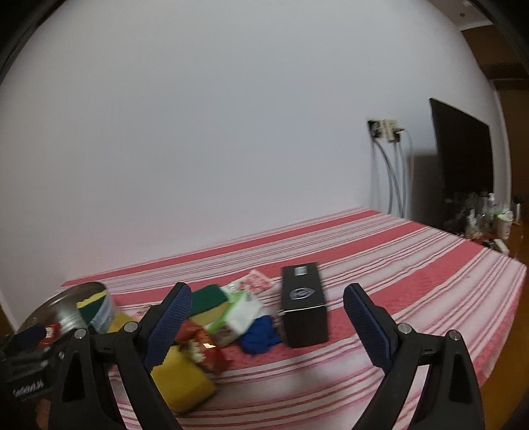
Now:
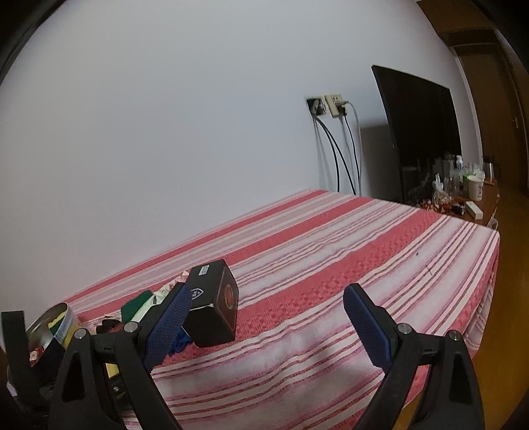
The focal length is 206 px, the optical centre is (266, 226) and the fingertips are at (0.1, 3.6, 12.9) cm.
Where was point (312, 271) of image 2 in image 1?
[389, 282]
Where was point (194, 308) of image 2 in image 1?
[304, 308]
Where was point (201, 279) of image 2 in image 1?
[301, 279]
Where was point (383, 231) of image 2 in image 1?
[440, 254]
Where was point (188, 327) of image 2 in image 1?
[287, 327]
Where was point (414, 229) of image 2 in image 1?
[465, 255]
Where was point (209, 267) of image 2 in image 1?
[307, 268]
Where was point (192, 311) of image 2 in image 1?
[299, 311]
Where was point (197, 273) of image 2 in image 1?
[292, 273]
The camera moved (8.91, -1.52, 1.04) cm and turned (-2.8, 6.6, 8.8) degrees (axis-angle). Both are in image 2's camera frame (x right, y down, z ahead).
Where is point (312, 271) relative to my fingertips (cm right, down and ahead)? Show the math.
Match in image 1: (389, 282)
Lens distortion: too large to triangulate
Estimated depth ≈ 24.9 cm
Right of the camera ≈ 5.9 cm
Down from the camera ≈ 5.7 cm
Offset = (right, down, depth) - fingertips = (5.9, 5.7, 24.9) - (0.1, 3.6, 12.9) = (5.8, 2.1, 12.0) cm
Would closing now pinch that exact spot? no
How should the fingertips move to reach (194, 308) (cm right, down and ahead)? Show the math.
Match in image 1: (304, 308)
Lens distortion: too large to triangulate
Estimated depth ≈ 15.7 cm
Right of the camera ≈ -6.1 cm
Down from the camera ≈ 7.0 cm
Offset = (right, down, depth) - fingertips = (-6.1, 7.0, 15.7) - (0.1, 3.6, 12.9) = (-6.2, 3.4, 2.8) cm
Would closing now pinch that exact spot? no
